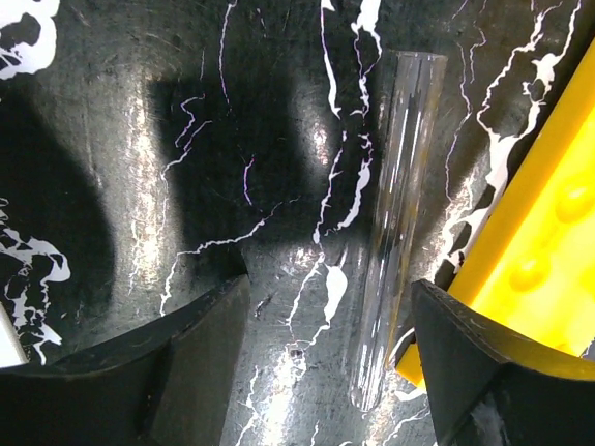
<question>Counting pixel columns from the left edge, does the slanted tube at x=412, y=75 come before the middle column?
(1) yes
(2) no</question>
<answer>2</answer>
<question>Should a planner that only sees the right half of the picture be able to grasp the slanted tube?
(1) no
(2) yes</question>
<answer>2</answer>
